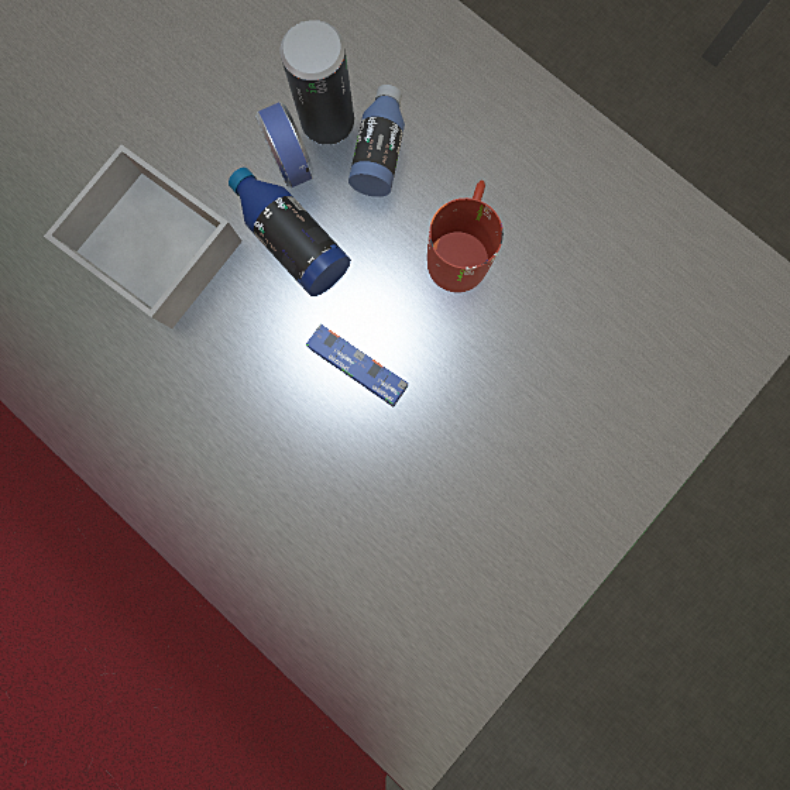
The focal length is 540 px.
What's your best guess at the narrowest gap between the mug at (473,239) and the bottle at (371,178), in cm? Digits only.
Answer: 7.4
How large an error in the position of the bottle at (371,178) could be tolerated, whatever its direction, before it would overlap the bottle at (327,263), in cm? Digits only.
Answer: 6.1
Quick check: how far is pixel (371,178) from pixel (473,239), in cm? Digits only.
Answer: 13.6
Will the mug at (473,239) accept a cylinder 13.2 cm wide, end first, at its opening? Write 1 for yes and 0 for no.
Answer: 0
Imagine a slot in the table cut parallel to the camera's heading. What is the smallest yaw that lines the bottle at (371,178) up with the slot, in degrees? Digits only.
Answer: 16
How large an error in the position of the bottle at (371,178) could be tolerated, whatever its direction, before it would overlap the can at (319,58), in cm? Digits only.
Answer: 1.3
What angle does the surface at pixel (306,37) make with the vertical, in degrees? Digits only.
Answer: 90
